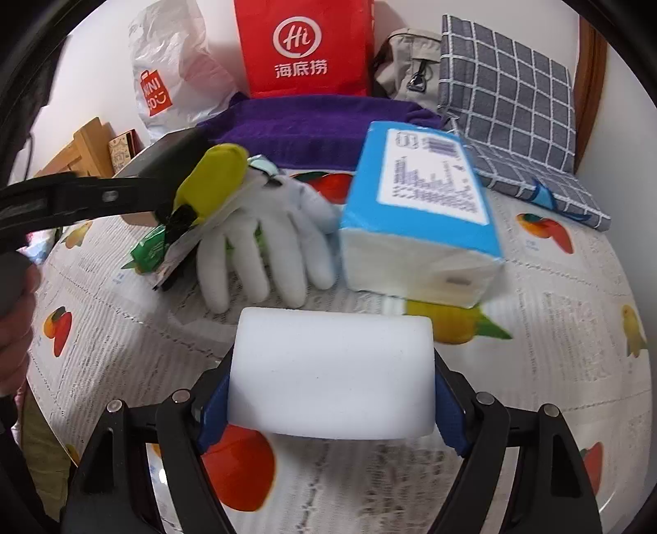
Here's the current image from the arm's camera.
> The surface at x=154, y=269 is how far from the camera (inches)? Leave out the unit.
7.1
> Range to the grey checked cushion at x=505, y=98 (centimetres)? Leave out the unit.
23.7
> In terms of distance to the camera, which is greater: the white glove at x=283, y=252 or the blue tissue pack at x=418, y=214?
white glove
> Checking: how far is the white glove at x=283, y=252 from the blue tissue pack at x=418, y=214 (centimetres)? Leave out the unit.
8.5
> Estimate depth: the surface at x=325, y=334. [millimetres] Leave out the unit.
96
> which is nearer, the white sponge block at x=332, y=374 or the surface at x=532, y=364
white sponge block at x=332, y=374
